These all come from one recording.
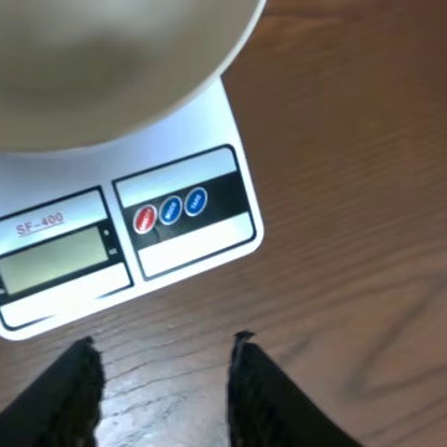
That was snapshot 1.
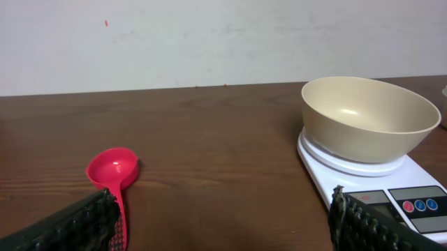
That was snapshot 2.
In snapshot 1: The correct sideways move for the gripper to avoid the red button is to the right.
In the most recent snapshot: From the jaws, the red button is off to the right as seen in the photo.
